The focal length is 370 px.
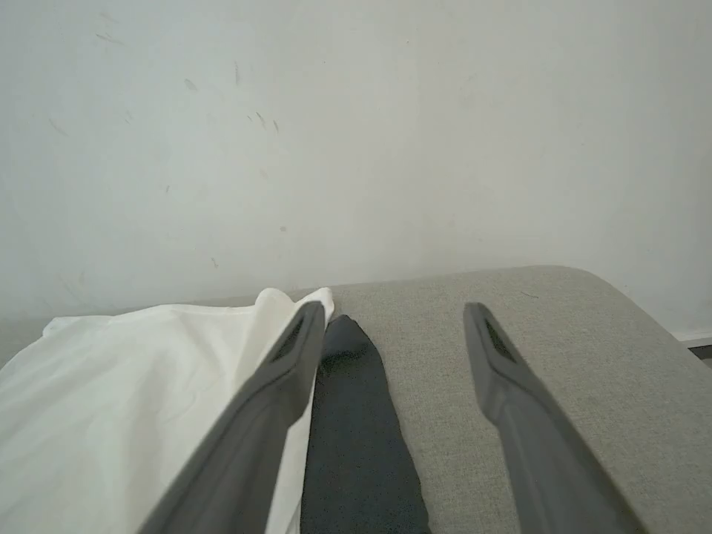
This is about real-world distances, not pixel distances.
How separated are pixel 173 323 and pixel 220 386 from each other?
134 millimetres

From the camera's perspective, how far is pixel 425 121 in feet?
1.60

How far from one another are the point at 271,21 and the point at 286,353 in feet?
1.55

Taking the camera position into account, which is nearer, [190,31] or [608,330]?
[608,330]

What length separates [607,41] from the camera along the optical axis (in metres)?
0.42

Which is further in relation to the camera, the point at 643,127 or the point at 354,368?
the point at 643,127

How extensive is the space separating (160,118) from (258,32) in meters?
0.17

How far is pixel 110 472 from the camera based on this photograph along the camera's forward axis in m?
0.27

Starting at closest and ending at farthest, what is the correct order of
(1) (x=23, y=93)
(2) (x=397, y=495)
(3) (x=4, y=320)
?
(2) (x=397, y=495), (1) (x=23, y=93), (3) (x=4, y=320)

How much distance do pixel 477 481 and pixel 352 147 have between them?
0.43 m

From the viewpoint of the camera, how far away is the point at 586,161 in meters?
0.50

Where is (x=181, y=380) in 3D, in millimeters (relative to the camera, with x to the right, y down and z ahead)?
(-157, 102, 346)

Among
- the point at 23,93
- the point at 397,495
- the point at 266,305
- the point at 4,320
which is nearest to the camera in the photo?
the point at 397,495

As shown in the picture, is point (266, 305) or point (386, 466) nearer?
point (386, 466)

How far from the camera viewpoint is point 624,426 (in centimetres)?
24.5

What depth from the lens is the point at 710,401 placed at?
257 millimetres

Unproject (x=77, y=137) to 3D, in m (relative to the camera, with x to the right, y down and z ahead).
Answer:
(-0.376, -0.175, 0.522)

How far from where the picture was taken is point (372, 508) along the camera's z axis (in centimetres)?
22.2

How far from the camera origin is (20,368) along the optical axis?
40.0 cm

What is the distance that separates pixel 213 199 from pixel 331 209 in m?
0.17

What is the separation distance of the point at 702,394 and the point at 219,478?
1.218ft

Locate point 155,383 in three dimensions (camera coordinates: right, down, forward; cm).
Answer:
(-18.0, 10.5, 34.7)

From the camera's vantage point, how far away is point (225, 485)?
0.206 ft
